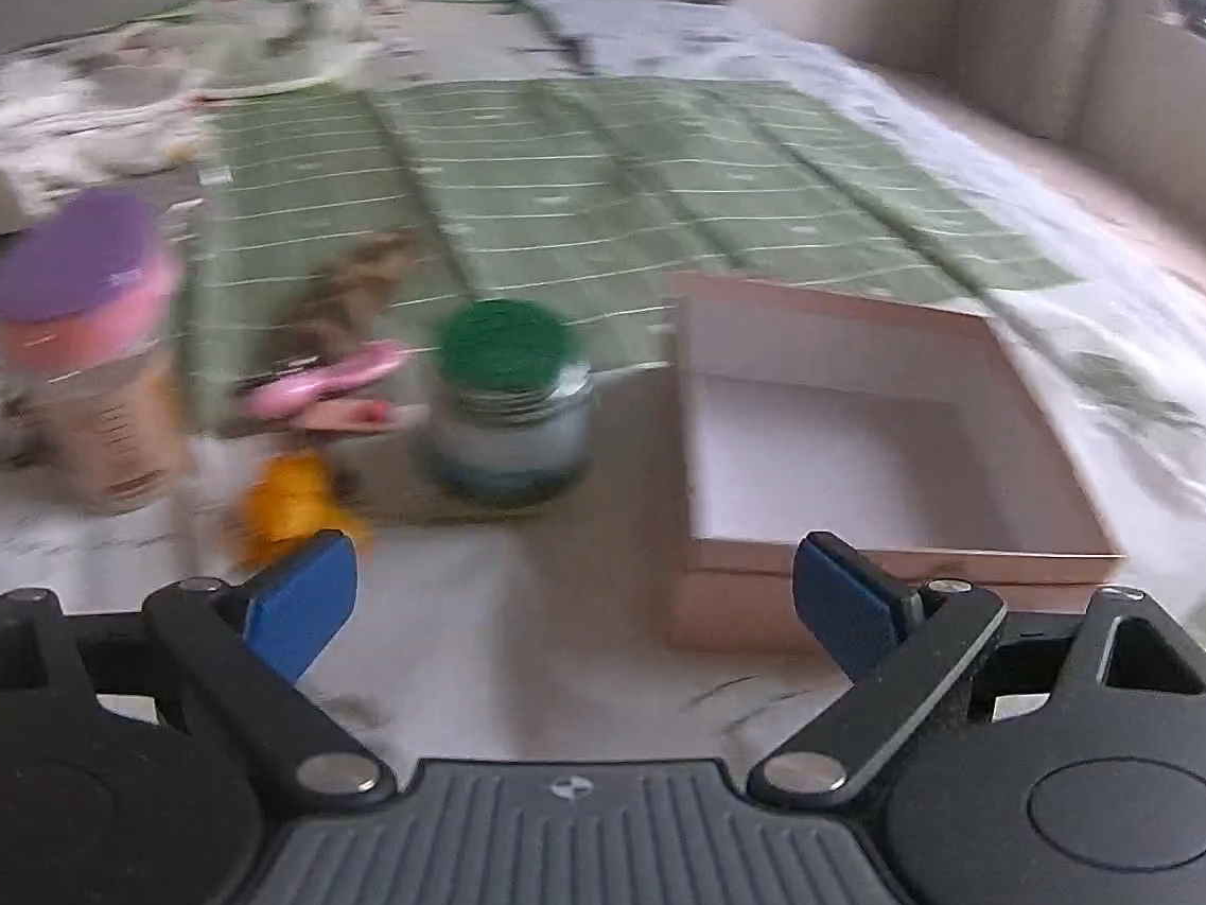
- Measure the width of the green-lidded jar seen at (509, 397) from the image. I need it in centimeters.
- 7.1 cm
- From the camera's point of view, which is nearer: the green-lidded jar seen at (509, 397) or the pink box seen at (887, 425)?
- The green-lidded jar is closest.
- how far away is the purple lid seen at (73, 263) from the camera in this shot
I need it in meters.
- Approximately 0.284 m.
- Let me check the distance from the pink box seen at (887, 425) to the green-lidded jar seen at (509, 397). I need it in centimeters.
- Close to 23.6 cm.
